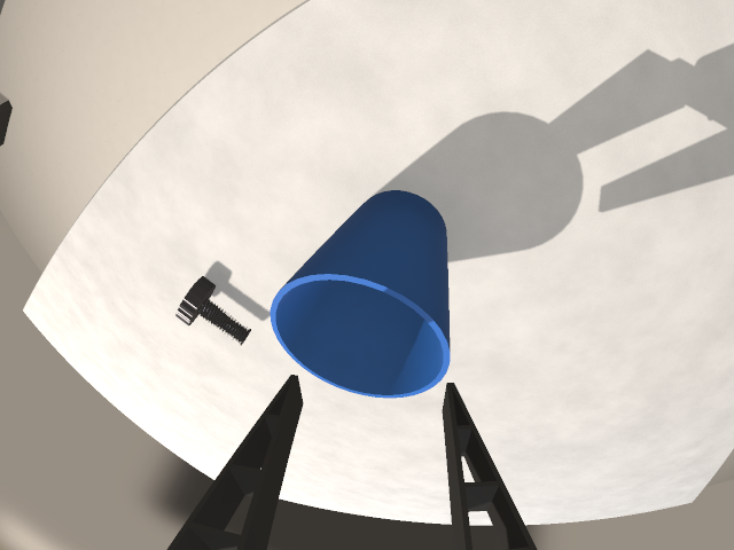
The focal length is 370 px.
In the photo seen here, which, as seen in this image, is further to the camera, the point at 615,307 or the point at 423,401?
the point at 423,401

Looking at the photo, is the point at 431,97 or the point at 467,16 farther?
the point at 431,97

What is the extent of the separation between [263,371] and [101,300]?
305 millimetres

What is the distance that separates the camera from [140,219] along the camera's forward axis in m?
0.32

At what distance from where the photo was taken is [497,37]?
147 millimetres

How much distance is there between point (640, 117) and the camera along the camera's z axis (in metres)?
0.14

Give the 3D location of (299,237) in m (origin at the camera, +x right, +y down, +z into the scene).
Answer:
(-0.050, -0.028, 0.270)

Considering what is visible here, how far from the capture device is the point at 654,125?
0.468 ft

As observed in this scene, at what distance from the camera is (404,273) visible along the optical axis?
0.15 m

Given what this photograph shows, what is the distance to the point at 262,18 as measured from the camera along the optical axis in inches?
38.78

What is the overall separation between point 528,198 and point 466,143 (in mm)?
50

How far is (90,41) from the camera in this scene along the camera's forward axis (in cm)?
115.4

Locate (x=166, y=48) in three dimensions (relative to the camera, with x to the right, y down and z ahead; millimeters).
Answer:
(-828, -893, 1123)

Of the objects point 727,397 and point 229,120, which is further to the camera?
point 727,397

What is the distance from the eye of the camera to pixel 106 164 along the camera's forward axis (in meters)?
1.63

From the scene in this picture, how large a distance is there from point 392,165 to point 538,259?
11.3 centimetres

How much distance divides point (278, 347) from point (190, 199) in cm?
18.0
